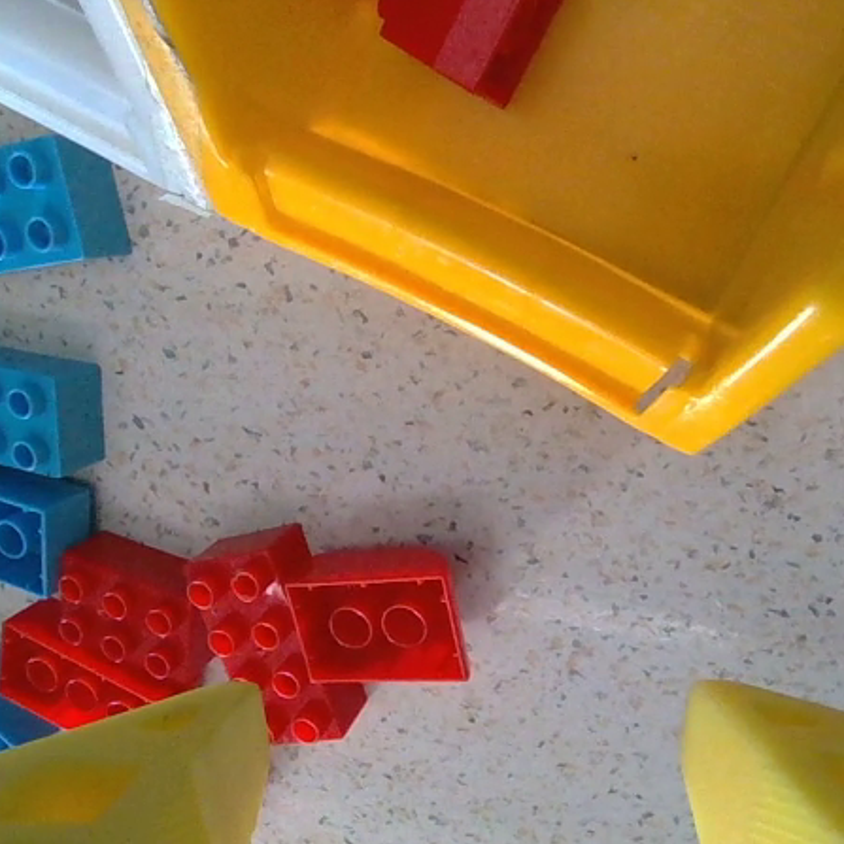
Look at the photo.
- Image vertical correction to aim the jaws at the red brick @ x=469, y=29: Up.
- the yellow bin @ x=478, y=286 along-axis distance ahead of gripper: 7.8cm.
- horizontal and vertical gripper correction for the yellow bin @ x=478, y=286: 0.2cm right, then 3.5cm up.
